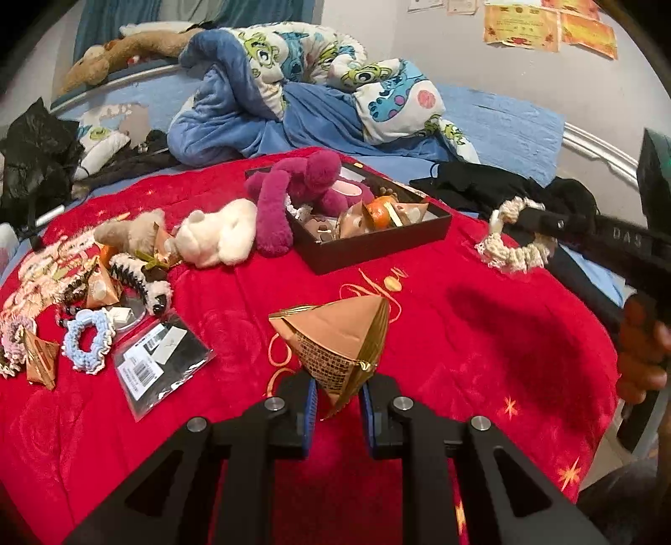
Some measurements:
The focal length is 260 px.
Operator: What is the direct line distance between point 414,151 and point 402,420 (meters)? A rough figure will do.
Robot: I'd say 1.04 m.
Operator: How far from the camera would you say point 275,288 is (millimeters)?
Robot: It's roughly 237 mm from the lens.
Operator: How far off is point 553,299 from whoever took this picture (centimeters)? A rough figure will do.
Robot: Maybe 25 cm.
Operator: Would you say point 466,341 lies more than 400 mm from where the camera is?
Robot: No.
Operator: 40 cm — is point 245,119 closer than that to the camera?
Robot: No.
